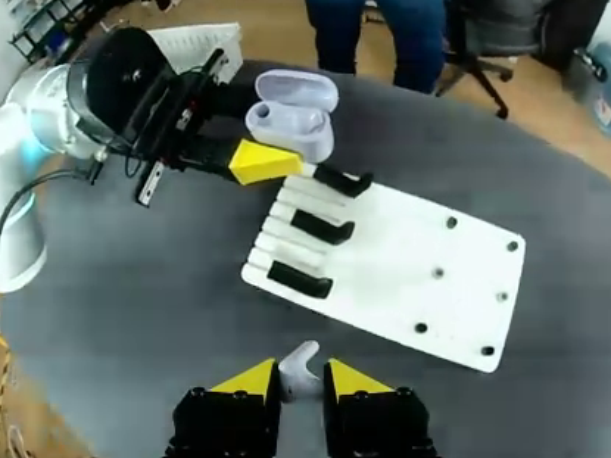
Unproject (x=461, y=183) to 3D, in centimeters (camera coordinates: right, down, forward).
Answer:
(19.1, -5.9, 34.8)

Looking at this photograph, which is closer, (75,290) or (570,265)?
(570,265)

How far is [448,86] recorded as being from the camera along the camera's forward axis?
1229 millimetres

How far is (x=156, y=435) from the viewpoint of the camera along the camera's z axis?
0.941 ft

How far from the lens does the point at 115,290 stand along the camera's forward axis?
0.363 m

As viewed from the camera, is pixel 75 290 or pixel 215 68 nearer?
pixel 215 68

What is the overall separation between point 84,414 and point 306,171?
466mm

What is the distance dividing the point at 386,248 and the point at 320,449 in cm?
22.8

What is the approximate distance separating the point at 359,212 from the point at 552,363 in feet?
0.973

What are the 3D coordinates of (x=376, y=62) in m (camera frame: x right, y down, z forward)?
(0.371, -0.903, 1.481)

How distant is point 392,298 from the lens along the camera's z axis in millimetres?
306

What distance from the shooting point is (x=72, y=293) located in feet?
1.222

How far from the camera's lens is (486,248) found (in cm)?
30.8

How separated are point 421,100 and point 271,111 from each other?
0.319 metres

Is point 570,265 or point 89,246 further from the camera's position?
point 89,246

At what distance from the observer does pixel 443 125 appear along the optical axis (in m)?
0.383

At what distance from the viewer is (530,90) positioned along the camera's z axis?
1.288m
